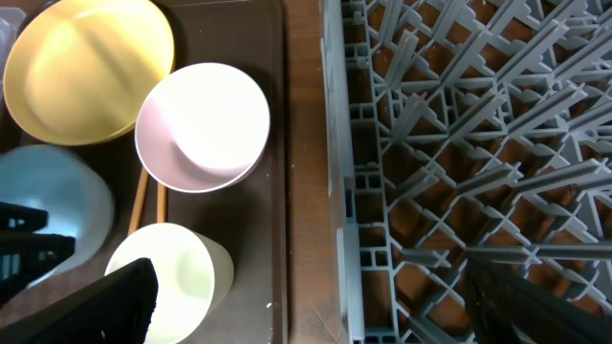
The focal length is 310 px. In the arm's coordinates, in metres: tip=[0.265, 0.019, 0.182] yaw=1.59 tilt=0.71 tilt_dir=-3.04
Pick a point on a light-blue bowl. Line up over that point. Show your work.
Light-blue bowl: at (48, 200)
Spot straight below the gripper: (319, 268)
Gap right in the picture ≈ -0.229 m
Gap up in the picture ≈ 0.053 m
Picture right, in the arm's axes = (cos(yaw), sin(yaw)) = (cos(1.59), sin(1.59)) = (-0.019, 1.000)
Picture up, in the arm's axes = (-sin(yaw), cos(yaw)) = (-1.000, -0.019)
Move = gap right × picture right + gap up × picture up = -0.229 × (-0.019, 1.000) + 0.053 × (-1.000, -0.019) = (-0.049, -0.230) m
Target = tip + move = (0.265, 0.019) + (-0.049, -0.230) = (0.216, -0.211) m
Distance to move = √((-0.049)² + (-0.230)²) = 0.235 m
Lined up already (within 0.02 m)? 0.235 ≥ 0.02, so no
